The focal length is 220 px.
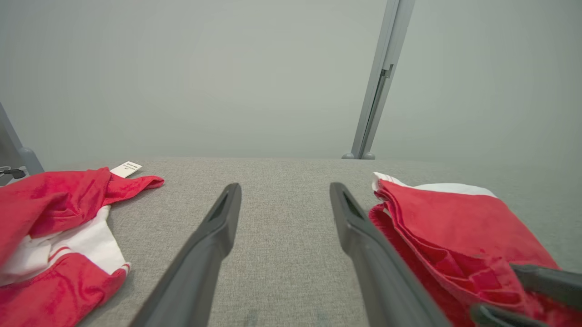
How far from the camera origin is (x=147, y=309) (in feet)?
0.173

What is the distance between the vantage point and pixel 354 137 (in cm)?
68.7

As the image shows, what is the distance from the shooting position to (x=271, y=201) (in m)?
0.270

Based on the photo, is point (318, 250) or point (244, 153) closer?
point (318, 250)

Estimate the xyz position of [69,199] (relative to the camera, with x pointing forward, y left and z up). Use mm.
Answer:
(208, 216, -24)

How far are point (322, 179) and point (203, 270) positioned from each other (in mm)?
270

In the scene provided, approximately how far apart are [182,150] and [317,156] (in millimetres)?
405

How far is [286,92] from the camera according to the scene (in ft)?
1.948

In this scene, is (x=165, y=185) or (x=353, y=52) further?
(x=353, y=52)

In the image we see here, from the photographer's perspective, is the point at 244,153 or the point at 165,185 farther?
the point at 244,153

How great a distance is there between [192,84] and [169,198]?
407 millimetres

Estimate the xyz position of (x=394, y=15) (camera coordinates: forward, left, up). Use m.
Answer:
(0.524, -0.252, 0.388)

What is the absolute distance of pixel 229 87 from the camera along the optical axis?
573 mm

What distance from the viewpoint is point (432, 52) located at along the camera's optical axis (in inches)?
22.64

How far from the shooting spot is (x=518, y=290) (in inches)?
4.23

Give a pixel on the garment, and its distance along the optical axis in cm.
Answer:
(455, 222), 18.6 cm

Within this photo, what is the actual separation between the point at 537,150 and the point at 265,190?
3.459ft

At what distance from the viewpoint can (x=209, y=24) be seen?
1.627 feet
